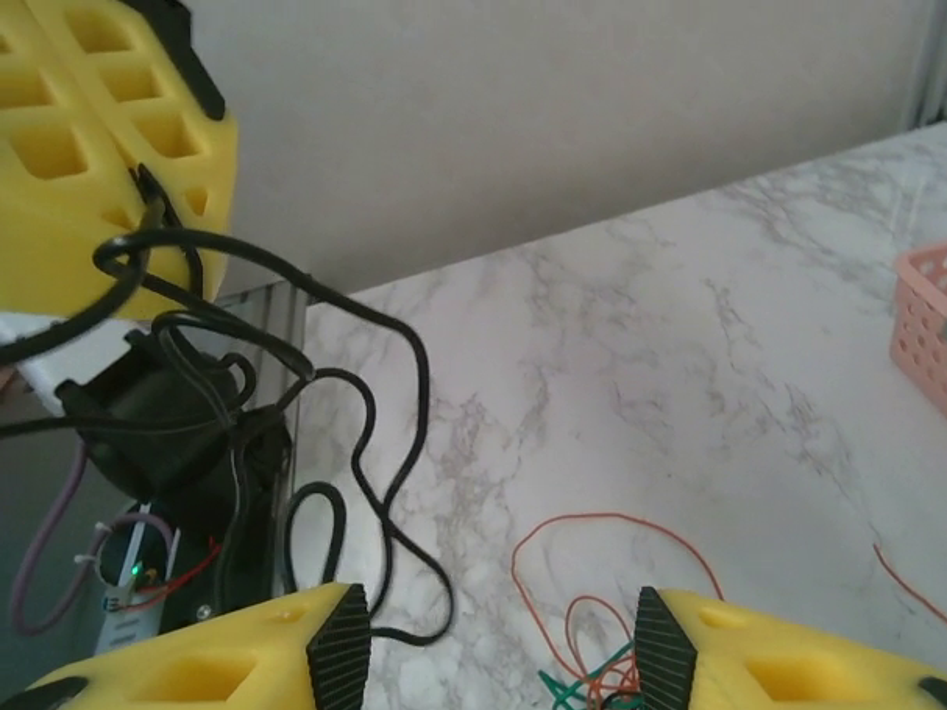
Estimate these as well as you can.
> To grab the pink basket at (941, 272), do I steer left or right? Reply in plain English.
Right, I think.
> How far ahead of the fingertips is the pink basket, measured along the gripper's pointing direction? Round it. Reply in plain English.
32cm.
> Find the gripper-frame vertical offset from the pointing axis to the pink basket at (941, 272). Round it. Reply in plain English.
You'd move 4cm down.
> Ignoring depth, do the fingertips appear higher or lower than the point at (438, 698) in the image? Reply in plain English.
In the image, the fingertips appear higher than the point at (438, 698).
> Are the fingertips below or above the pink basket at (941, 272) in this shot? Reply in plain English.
In the shot, the fingertips are below the pink basket at (941, 272).
